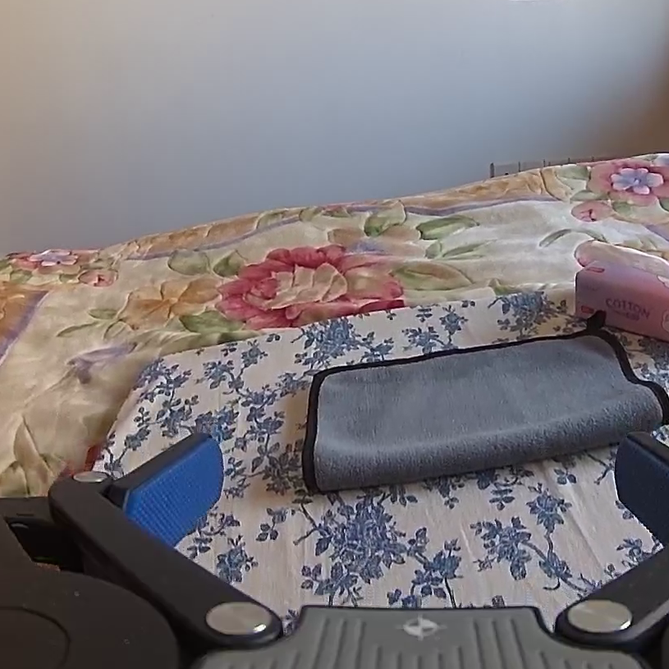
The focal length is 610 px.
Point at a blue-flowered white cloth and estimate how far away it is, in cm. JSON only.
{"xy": [418, 542], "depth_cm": 39.7}
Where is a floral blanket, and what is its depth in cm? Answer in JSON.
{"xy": [295, 287], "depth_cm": 86.0}
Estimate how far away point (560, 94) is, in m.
1.82
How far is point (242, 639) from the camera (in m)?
0.06
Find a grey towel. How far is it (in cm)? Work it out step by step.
Pixel: (483, 414)
Edges: (304, 436), (654, 383)
Size in the image = √((654 - 304)² + (436 - 383)²) = 354 px
Real size ≈ 29.4 cm
Distance = focal length · real size / size in the image = 610 · 29.4 / 354 = 50.7 cm
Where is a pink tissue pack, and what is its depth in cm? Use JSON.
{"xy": [656, 304], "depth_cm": 59.5}
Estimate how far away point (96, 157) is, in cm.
167.2
